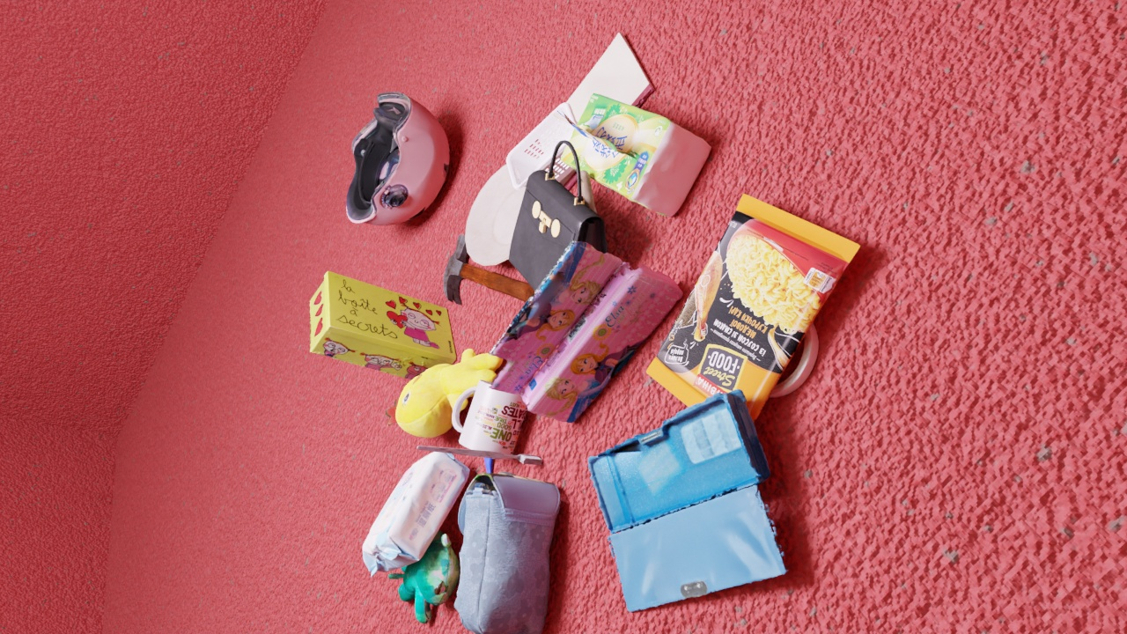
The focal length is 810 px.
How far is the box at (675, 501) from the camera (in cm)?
81.3
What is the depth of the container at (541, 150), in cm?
117.0
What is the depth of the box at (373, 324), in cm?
129.5
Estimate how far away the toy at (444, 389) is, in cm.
121.2
